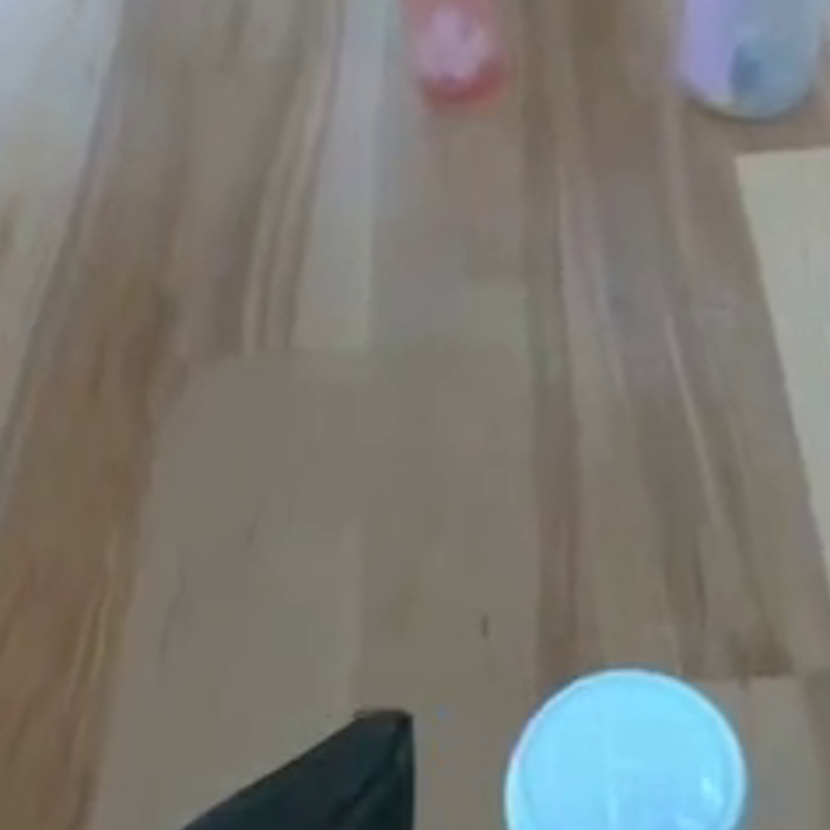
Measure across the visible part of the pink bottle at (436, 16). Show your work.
True size ~ 2.3 cm
Opposite edges: (405, 19), (496, 13)
Size in the image = sqrt((496 - 405)**2 + (19 - 13)**2) = 91 px
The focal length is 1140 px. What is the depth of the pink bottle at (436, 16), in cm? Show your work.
Distance = focal length * true size / size in the image = 1140 * 2.3 / 91 = 28.8 cm
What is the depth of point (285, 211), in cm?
27.2
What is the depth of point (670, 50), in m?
0.301
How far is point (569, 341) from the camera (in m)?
0.245
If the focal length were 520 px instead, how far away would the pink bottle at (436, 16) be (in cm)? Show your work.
Distance = focal length * true size / size in the image = 520 * 2.3 / 91 = 13.1 cm
